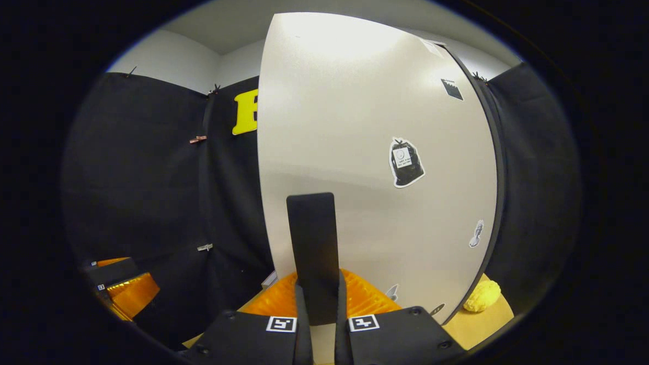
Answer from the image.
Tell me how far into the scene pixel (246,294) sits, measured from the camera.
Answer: 82.6 cm
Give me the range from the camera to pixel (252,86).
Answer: 81.5 cm
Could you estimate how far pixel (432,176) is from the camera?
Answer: 12.9 cm
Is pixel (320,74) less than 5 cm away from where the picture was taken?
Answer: no
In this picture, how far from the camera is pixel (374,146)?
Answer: 12.6 cm
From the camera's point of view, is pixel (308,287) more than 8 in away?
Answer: no
